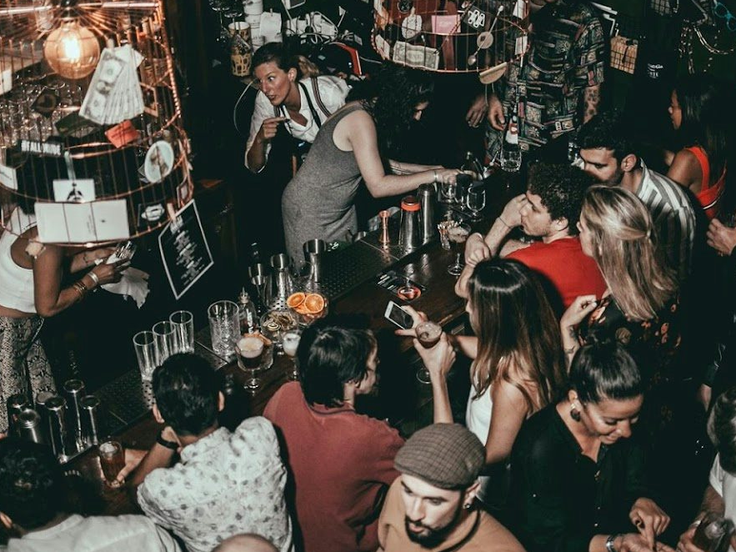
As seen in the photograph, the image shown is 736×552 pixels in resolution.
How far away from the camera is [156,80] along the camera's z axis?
2968 mm

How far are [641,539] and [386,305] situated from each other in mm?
1633

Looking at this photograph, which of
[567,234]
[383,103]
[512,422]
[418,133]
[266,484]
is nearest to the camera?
[266,484]

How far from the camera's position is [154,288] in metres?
5.90

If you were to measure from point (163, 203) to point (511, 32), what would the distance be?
3.64 meters

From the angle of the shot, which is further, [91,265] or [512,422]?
[91,265]

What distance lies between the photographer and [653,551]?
126 inches

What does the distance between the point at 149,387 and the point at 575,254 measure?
1.82 meters

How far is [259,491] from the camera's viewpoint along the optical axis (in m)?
3.01

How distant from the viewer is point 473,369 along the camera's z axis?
12.3 ft

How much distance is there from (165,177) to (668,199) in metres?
2.69

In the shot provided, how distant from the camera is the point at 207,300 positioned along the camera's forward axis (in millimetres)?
6041

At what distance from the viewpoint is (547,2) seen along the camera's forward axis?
20.0 feet

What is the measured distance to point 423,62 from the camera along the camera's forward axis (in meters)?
4.44

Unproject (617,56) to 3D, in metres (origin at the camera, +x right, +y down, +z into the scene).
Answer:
(1.92, -1.69, 7.55)

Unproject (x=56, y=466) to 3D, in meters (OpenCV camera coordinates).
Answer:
(-0.88, 0.54, 2.80)

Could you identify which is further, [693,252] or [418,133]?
[418,133]

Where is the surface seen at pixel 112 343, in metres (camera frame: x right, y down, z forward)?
(-1.44, 0.38, 5.60)

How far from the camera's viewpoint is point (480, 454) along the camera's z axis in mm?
2823

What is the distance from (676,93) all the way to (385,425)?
2.92m

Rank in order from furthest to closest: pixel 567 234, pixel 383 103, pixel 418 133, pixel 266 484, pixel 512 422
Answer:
pixel 418 133 > pixel 383 103 > pixel 567 234 > pixel 512 422 > pixel 266 484

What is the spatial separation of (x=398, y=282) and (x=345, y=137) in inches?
32.1

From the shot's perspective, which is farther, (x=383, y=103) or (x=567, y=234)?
(x=383, y=103)
